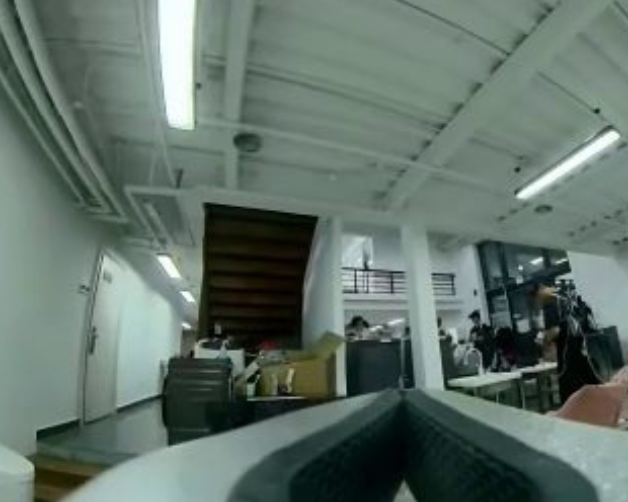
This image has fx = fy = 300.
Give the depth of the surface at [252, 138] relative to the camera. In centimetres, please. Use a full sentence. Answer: The surface at [252, 138] appears at a camera distance of 211.0 cm.
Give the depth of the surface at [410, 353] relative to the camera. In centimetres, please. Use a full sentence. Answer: The surface at [410, 353] appears at a camera distance of 340.1 cm.
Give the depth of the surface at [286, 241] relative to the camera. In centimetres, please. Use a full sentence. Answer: The surface at [286, 241] appears at a camera distance of 405.6 cm.
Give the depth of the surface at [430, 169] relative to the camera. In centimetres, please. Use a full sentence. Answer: The surface at [430, 169] appears at a camera distance of 258.4 cm.
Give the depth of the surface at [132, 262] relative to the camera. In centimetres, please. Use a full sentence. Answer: The surface at [132, 262] appears at a camera distance of 479.8 cm.
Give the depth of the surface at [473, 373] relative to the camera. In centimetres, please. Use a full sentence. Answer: The surface at [473, 373] appears at a camera distance of 318.3 cm.
